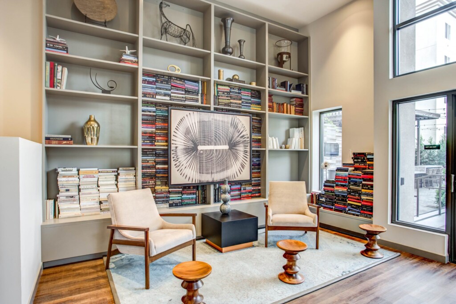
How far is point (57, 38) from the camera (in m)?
3.086
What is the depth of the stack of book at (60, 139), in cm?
307.0
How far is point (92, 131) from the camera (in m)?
3.281
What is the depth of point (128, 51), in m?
3.484
